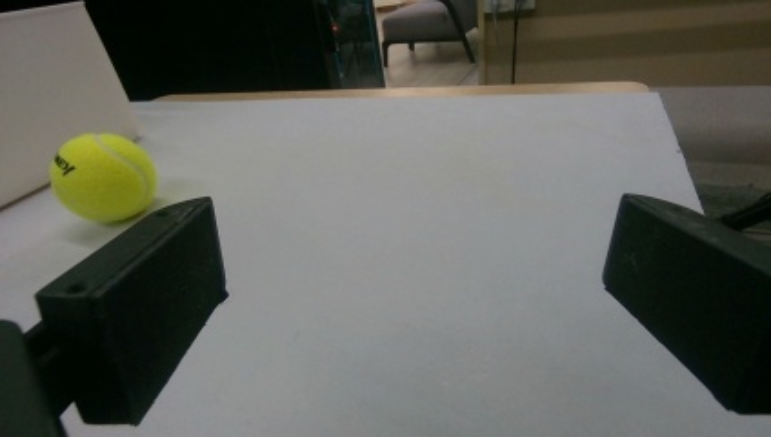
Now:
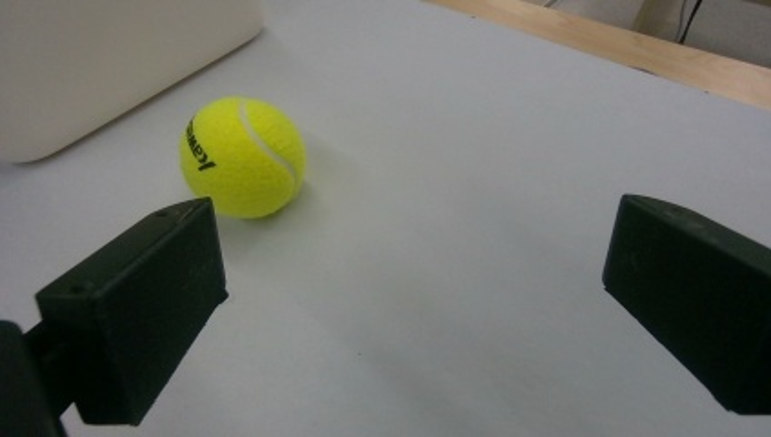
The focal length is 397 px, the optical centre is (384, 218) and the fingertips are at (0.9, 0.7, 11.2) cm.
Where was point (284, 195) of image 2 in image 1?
[136, 195]
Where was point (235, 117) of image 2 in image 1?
[93, 141]
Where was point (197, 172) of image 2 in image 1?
[62, 177]
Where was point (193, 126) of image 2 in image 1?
[59, 150]
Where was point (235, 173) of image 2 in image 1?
[92, 170]
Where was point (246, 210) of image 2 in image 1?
[104, 201]
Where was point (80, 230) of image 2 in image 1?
out of view
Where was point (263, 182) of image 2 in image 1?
[115, 175]
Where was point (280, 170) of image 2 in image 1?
[132, 171]
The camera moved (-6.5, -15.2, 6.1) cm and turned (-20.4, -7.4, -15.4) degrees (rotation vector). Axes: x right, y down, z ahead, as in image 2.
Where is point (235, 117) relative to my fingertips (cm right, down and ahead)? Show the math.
Match in image 1: (93, 141)
Lens distortion: small
With the camera's turn undone = (93, 141) rotated by (20.4, 7.4, 15.4) degrees = (175, -89)
Disparity in y = -89 - 117 = -206 px
Pixels from centre = -89 - 218 = -307 px
Depth = (focal length * move down - pixels from centre * move ahead) / disparity = (397 * (-15.2) - (-307) * 6.1) / (-206) = (-6034.4 - (-1872.7)) / (-206) = -4161.7 / (-206) = 20.2 cm
Right of the camera = (x - centre x) * depth / focal length = (235 - 384) * 20.2 / 397 = -7.6 cm
Down from the camera = (y - centre y) * depth / focal length = (117 - 218) * 20.2 / 397 = -5.1 cm
From the fingertips = (right, down, depth) - fingertips = (-7.6, -5.1, 20.2) - (0.9, 0.7, 11.2) = (-8.5, -5.8, 9.0) cm
Between the fingers? no
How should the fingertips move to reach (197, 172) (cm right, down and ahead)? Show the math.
Match in image 1: (62, 177)
Lens distortion: small
With the camera's turn undone = (62, 177) rotated by (20.4, 7.4, 15.4) degrees = (143, -51)
Disparity in y = -51 - 172 = -223 px
Pixels from centre = -51 - 218 = -269 px
Depth = (focal length * move down - pixels from centre * move ahead) / disparity = (397 * (-15.2) - (-269) * 6.1) / (-223) = (-6034.4 - (-1640.9)) / (-223) = -4393.5 / (-223) = 19.7 cm
Right of the camera = (x - centre x) * depth / focal length = (197 - 384) * 19.7 / 397 = -9.3 cm
Down from the camera = (y - centre y) * depth / focal length = (172 - 218) * 19.7 / 397 = -2.3 cm
From the fingertips = (right, down, depth) - fingertips = (-9.3, -2.3, 19.7) - (0.9, 0.7, 11.2) = (-10.2, -3.0, 8.5) cm
Between the fingers? no
